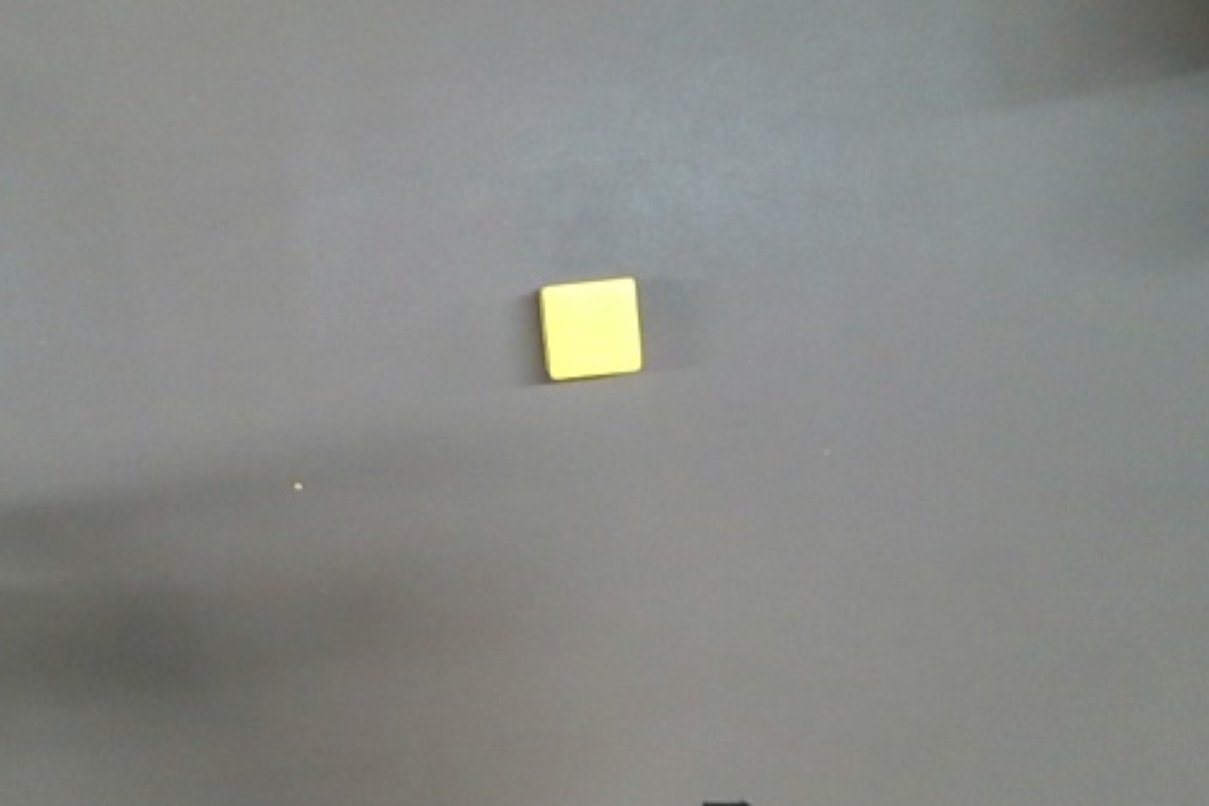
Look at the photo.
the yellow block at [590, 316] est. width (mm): 52
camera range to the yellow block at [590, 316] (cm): 52.8
